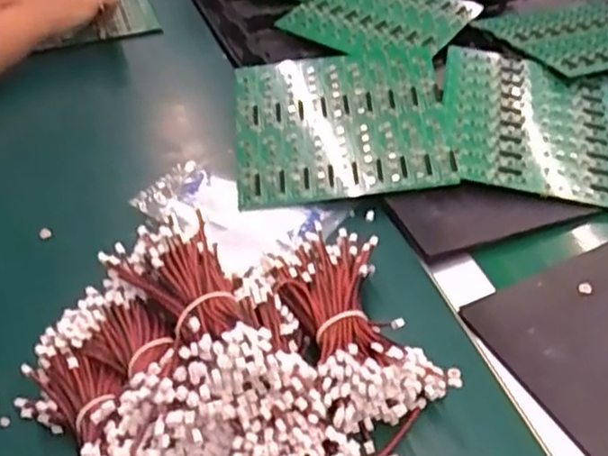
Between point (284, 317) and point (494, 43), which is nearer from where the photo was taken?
point (284, 317)

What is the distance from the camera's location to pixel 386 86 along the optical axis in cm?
67.2

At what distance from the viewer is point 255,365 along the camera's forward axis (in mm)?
396

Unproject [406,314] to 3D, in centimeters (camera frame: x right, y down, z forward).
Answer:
(7.7, 6.4, 51.7)

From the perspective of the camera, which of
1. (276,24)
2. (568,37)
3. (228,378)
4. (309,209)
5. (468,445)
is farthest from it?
(276,24)

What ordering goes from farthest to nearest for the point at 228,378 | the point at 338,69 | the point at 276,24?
the point at 276,24 → the point at 338,69 → the point at 228,378

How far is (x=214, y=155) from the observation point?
69.8 cm

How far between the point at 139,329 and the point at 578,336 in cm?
31.2

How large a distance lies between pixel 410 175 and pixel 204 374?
0.979 feet

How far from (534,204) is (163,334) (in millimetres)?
339

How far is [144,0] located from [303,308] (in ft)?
2.454

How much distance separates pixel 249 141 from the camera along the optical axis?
2.147 ft

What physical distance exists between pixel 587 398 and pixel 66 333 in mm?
353

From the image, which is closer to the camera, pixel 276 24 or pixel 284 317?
pixel 284 317

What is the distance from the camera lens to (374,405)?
0.439m

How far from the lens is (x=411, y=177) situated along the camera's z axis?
0.613 meters

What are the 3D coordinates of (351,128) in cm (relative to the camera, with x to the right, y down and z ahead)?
(4.5, -9.3, 65.1)

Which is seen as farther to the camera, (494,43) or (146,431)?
(494,43)

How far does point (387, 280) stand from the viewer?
54.3 centimetres

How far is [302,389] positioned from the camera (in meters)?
0.420

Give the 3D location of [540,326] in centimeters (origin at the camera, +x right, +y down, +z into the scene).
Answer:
(17.3, 7.2, 50.2)

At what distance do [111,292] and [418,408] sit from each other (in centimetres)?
22.2

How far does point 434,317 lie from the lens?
51.7 centimetres
